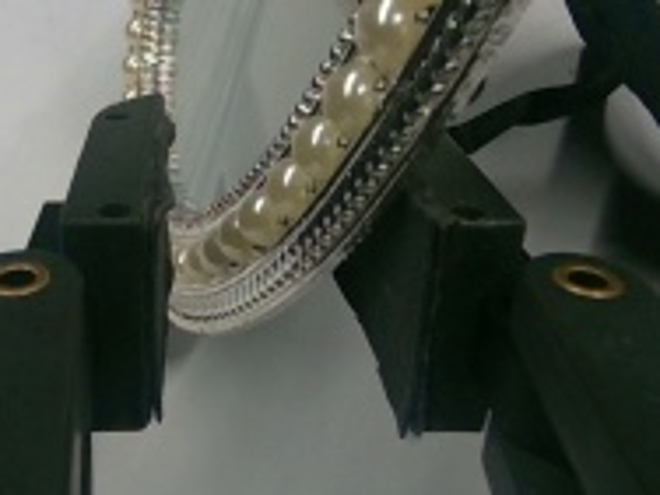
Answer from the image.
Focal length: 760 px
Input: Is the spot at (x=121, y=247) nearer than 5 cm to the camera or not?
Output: no
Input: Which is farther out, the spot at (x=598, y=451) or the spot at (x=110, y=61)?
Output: spot at (x=110, y=61)
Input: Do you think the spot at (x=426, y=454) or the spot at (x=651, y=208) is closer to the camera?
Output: spot at (x=426, y=454)
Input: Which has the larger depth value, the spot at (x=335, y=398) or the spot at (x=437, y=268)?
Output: spot at (x=335, y=398)
